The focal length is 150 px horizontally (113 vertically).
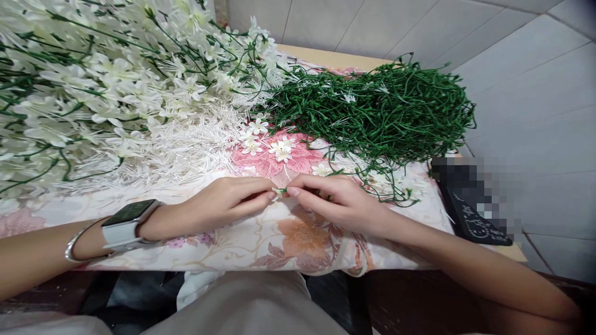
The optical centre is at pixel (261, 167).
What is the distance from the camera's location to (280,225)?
0.189m

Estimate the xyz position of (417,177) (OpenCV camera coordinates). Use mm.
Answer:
(263, 22, 245)

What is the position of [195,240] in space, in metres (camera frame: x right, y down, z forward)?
(-0.076, 0.113, 0.172)

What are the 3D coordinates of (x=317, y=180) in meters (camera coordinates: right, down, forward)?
(0.057, 0.018, 0.149)

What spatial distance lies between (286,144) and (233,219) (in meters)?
0.160

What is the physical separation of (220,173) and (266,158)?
0.075 metres

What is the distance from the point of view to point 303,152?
0.241m

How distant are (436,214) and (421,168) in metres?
0.101

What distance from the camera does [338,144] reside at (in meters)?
0.241

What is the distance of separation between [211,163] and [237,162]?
0.036 metres

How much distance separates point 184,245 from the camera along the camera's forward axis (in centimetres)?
16.9

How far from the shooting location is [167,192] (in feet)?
0.627

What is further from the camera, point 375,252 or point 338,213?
point 375,252

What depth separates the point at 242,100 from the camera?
8.35 inches

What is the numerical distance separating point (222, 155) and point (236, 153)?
22 mm

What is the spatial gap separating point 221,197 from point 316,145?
193 mm

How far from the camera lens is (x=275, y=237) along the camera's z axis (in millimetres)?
181

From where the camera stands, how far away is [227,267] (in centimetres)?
16.7

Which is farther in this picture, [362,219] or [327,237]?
[327,237]

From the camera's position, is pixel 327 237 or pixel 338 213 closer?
pixel 338 213

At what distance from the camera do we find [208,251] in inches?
6.64
